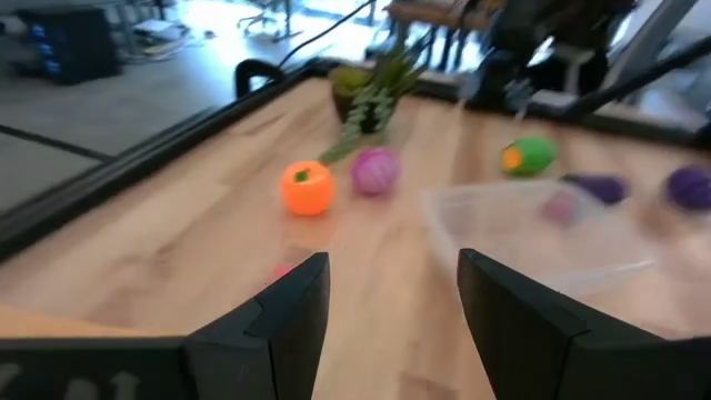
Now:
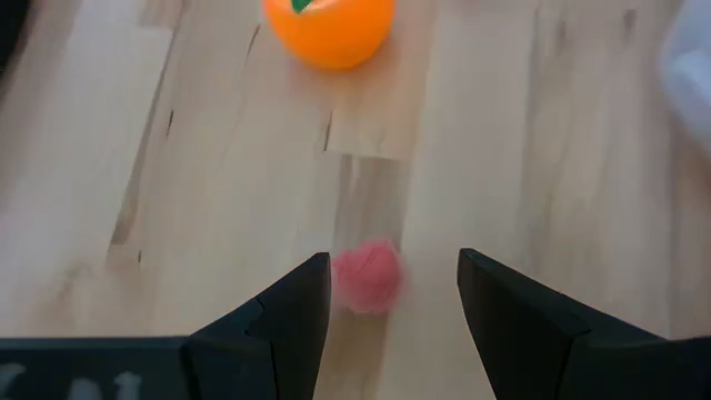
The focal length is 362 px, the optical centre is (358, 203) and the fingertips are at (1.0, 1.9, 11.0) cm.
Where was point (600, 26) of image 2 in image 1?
[414, 231]
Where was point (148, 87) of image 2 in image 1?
[208, 204]
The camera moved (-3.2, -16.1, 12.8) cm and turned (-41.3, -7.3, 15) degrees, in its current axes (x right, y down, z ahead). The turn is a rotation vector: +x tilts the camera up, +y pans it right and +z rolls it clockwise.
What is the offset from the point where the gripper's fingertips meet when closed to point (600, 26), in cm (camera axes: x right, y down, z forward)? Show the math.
Same point in image 1: (414, 231)
Lens distortion: small
Corrected for the turn = (414, 231) rotated by (41.3, 7.3, -15) degrees = (451, -101)
Shift in x = 451 - 600 = -149 px
Pixels from centre = 451 - 358 = 93 px
Depth = (focal length × move right - pixels from centre × move ahead) / shift = (362 × (-3.2) - 93 × 12.8) / (-149) = (-1158.4 - 1190.4) / (-149) = -2348.8 / (-149) = 15.8 cm
Right of the camera ≈ 10.7 cm
Down from the camera ≈ -7.9 cm
From the fingertips = (right, down, depth) - fingertips = (10.7, -7.9, 15.8) - (1.0, 1.9, 11.0) = (9.7, -9.8, 4.8) cm
Between the fingers? no
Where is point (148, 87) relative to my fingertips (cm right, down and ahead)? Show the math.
Same point in image 1: (208, 204)
Lens distortion: small
Corrected for the turn = (208, 204) rotated by (41.3, 7.3, -15) degrees = (196, -51)
Shift in y = -51 - 87 = -138 px
Pixels from centre = -51 - 203 = -254 px
Depth = (focal length × move down - pixels from centre × move ahead) / shift = (362 × (-16.1) - (-254) × 12.8) / (-138) = (-5828.2 - (-3251.2)) / (-138) = -2577 / (-138) = 18.7 cm
Right of the camera ≈ -11.0 cm
Down from the camera ≈ -6.1 cm
From the fingertips = (right, down, depth) - fingertips = (-11.0, -6.1, 18.7) - (1.0, 1.9, 11.0) = (-12.0, -8.0, 7.7) cm
Between the fingers? no
